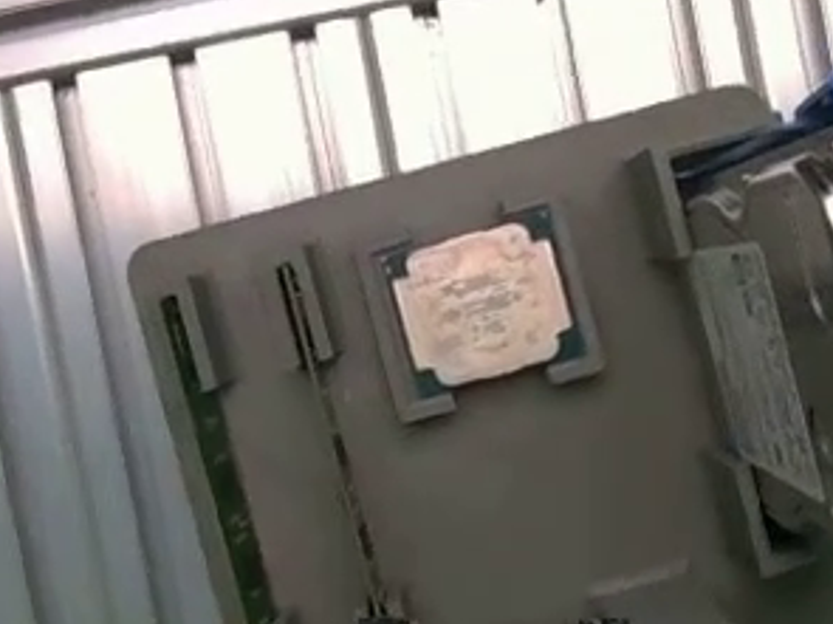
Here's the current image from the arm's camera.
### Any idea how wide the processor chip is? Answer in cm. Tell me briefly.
The real width of the processor chip is roughly 5.0 cm.

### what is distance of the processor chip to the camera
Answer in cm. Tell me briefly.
From the viewpoint of this photo, the processor chip is 33.6 cm away.

